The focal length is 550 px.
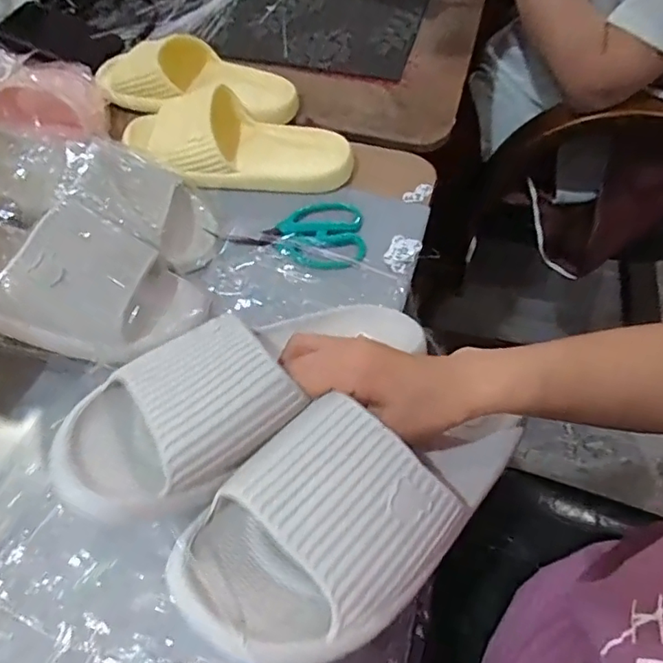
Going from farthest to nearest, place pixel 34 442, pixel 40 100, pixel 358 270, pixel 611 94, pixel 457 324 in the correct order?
pixel 457 324
pixel 611 94
pixel 40 100
pixel 358 270
pixel 34 442

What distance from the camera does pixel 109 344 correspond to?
430 millimetres

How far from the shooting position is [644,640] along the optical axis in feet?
0.817

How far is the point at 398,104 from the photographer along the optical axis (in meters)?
0.672

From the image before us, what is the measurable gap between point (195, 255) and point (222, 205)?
0.272 ft

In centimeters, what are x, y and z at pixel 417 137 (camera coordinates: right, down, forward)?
(10.0, -22.7, 66.5)

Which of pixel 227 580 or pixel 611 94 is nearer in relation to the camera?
pixel 227 580

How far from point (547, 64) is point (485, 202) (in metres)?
0.228

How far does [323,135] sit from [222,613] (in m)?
0.499

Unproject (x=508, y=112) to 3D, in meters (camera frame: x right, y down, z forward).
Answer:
(0.277, -0.344, 0.901)

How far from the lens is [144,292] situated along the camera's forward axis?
1.461ft

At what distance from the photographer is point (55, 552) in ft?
1.224

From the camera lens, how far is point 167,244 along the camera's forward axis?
503 mm

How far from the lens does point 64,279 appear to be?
416 millimetres

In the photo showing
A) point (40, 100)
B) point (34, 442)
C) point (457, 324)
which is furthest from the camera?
point (457, 324)

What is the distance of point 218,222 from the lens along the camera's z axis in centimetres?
55.8

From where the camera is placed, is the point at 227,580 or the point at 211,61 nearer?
the point at 227,580

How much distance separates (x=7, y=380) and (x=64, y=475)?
21.7 centimetres

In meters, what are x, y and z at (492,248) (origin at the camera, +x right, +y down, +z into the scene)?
(0.309, -0.159, 1.089)

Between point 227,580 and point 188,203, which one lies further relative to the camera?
point 188,203

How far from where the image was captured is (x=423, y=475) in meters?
0.299

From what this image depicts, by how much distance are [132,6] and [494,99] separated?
1.847 feet

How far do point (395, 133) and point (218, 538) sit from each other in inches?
20.76
